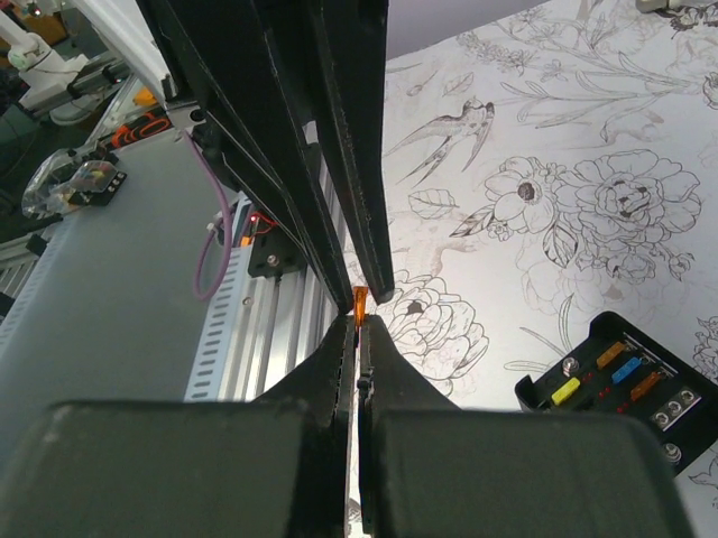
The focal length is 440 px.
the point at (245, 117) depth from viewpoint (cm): 11.1
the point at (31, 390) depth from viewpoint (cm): 52.4
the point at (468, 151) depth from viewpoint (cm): 47.2
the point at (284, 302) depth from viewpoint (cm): 44.9
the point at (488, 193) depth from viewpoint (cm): 42.8
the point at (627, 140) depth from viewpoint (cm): 40.1
